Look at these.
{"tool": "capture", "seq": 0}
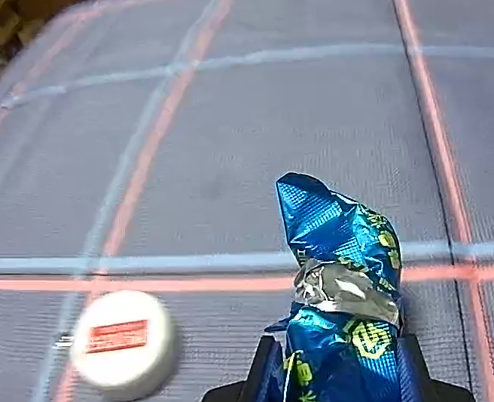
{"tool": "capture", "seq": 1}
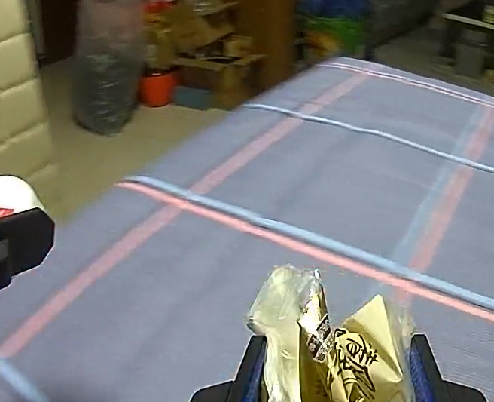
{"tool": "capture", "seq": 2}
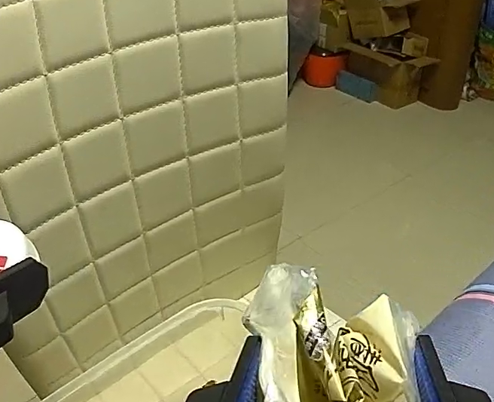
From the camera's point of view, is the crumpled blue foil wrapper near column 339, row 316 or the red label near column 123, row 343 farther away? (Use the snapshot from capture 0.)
The red label.

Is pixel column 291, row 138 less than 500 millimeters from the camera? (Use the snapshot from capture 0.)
Yes.

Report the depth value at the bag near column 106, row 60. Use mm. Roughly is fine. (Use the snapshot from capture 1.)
2137 millimeters.

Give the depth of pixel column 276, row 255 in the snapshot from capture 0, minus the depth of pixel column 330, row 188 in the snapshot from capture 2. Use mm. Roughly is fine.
-1478 millimeters.

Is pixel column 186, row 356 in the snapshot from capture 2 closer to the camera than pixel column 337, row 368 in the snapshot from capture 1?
No.

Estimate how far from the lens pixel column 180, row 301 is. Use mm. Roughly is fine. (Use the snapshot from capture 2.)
574 millimeters.

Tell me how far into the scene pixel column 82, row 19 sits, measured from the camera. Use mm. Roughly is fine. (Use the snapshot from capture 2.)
355 millimeters.

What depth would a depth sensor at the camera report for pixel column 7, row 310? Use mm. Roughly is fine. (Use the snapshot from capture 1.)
245 millimeters.

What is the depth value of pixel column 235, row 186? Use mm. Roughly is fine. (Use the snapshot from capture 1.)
339 millimeters.

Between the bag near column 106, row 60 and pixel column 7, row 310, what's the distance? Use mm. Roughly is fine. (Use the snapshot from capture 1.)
2108 millimeters.

